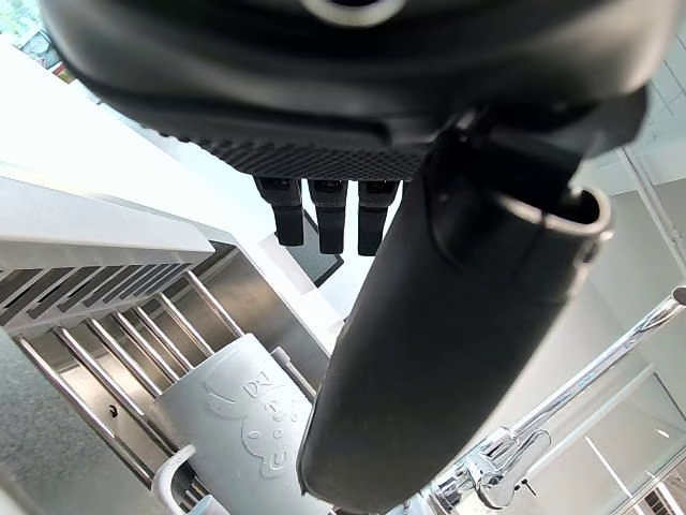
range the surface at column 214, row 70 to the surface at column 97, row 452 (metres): 0.122
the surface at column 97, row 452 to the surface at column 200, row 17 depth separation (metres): 0.064
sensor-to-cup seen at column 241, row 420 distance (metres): 0.194
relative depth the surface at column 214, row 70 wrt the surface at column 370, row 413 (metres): -0.041
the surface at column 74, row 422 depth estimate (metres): 0.101
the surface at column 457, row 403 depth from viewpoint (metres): 0.066
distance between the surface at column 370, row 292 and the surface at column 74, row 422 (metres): 0.109
